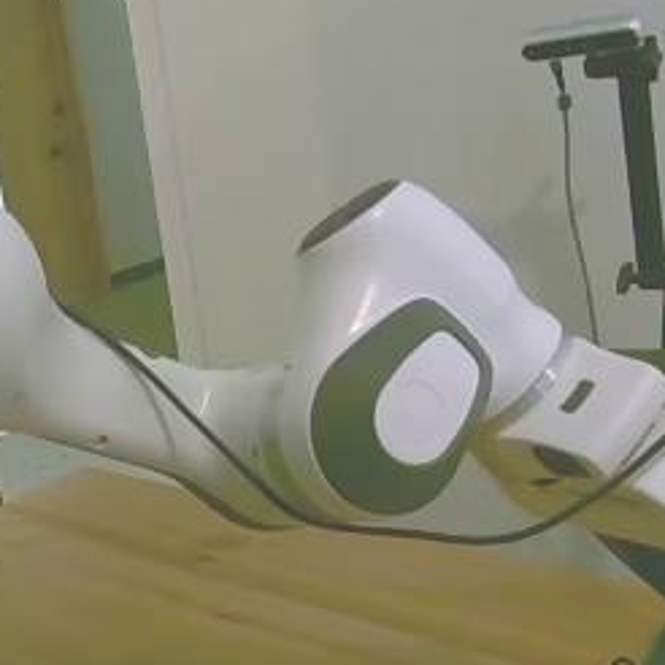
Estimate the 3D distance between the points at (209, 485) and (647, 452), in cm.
23.0
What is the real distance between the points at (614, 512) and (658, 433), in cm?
7.5
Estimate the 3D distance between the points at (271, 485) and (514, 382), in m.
0.138
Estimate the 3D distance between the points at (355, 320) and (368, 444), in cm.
6.5
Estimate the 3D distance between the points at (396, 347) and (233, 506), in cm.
15.1
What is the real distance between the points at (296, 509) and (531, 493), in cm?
19.4
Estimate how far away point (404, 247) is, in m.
0.536
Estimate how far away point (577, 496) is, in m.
0.611
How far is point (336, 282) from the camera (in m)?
0.533
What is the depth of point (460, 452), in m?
0.513
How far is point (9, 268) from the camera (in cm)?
43.6
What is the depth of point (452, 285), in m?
0.541
